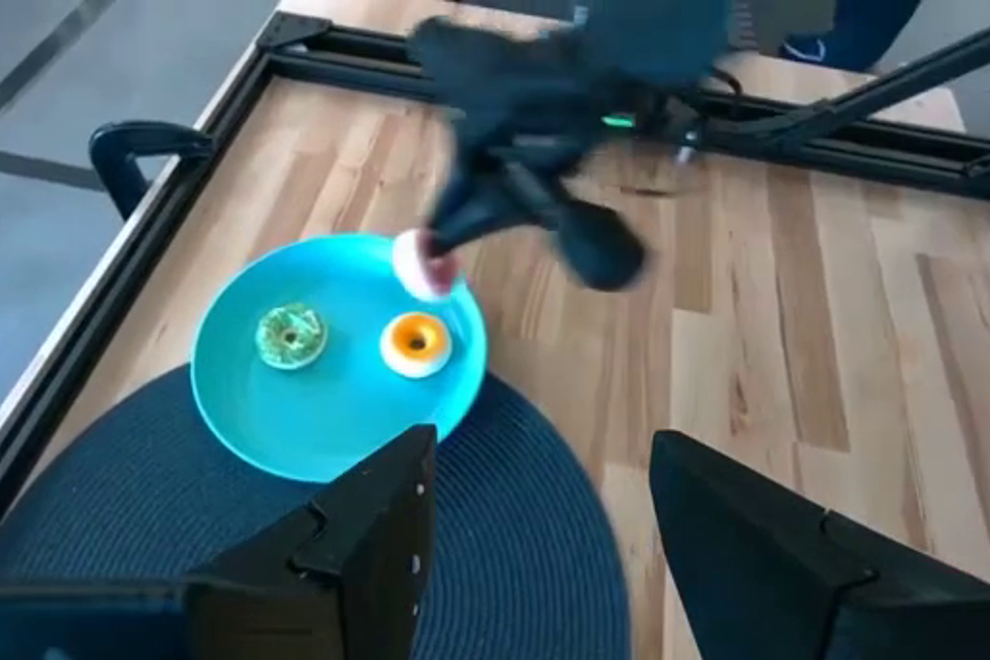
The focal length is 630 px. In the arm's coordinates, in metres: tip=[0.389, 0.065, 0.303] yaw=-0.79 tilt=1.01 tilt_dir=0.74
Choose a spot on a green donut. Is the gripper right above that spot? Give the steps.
Green donut: at (291, 337)
Where the gripper would land: below the picture
Offset right in the picture ~ -0.146 m
Offset up in the picture ~ 0.231 m
Picture right, in the arm's axes = (cos(yaw), sin(yaw)) = (cos(-0.79), sin(-0.79)) = (0.704, -0.710)
Picture up, in the arm's axes = (-sin(yaw), cos(yaw)) = (0.710, 0.704)
Move = offset right * picture right + offset up * picture up = -0.146 * (0.704, -0.710) + 0.231 * (0.710, 0.704) = (0.061, 0.266) m
Target = tip + move = (0.389, 0.065) + (0.061, 0.266) = (0.450, 0.331) m
Distance to move = sqrt(0.061**2 + 0.266**2) = 0.273 m
Lined up (within 0.02 m)? 0.273 >= 0.02, so no
